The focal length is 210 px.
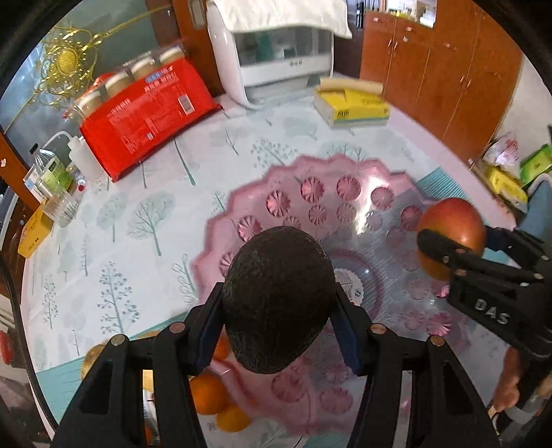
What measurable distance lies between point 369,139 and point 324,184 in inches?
8.08

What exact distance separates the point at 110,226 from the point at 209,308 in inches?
13.43

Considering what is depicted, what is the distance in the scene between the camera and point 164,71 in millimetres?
295

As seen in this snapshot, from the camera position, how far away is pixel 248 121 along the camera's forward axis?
1.312 ft

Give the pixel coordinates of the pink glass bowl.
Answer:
(311,193)

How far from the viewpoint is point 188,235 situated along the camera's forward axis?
0.903 ft

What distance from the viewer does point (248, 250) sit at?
9.8 cm

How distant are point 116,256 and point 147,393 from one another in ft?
0.691

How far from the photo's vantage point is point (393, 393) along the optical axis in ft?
0.140

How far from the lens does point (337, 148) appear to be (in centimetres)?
33.7

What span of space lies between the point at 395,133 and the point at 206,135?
1.303 ft

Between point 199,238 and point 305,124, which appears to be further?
point 305,124

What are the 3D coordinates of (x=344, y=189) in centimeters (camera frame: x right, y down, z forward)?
(8.2, -5.3, 23.9)

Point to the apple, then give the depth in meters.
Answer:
(452,227), 0.113 meters

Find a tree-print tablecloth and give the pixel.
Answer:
[138,221]

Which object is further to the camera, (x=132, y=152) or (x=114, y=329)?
(x=132, y=152)

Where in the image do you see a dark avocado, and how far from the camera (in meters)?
(278,296), 0.089 meters

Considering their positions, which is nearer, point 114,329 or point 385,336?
point 385,336

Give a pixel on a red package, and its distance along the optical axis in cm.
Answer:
[145, 114], 31.6 cm

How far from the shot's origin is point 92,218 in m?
0.317

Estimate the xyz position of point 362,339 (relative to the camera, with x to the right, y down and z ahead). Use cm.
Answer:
(3.6, 4.3, 7.4)

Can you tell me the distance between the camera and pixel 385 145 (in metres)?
0.336
